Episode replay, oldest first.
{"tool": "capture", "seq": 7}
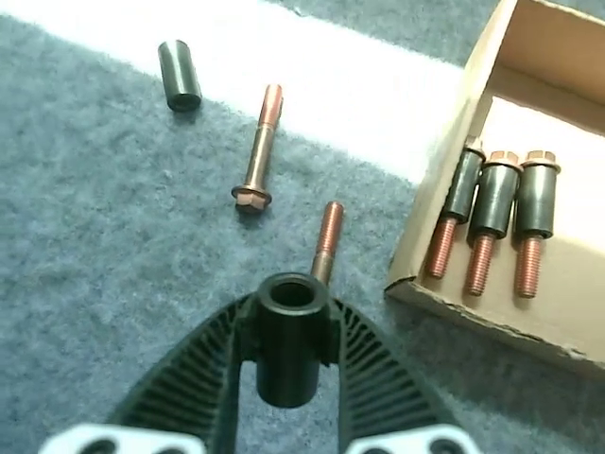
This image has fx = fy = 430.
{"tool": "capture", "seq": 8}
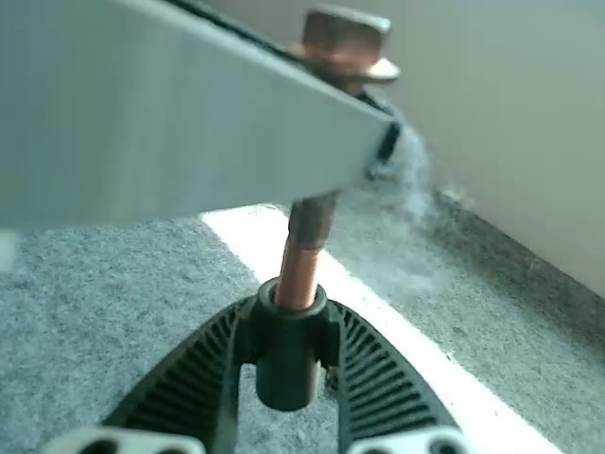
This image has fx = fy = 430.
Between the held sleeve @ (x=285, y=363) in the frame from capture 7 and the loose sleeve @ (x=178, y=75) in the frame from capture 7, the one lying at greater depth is the loose sleeve.
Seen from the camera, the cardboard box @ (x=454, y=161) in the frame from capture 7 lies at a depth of 18.0 cm.
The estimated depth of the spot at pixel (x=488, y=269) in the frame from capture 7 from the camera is 21.3 cm.
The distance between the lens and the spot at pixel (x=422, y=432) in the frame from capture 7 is 7.7 cm.
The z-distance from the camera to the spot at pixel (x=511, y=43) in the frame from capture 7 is 23.4 cm.
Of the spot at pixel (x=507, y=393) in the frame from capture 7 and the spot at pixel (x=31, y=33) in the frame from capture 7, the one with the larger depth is the spot at pixel (x=31, y=33) in the frame from capture 7.
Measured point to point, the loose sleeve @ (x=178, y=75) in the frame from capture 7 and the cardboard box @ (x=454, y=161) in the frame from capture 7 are 14.7 cm apart.
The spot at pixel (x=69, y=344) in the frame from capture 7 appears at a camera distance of 20.0 cm.
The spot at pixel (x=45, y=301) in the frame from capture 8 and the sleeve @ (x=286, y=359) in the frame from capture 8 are 20.1 cm apart.
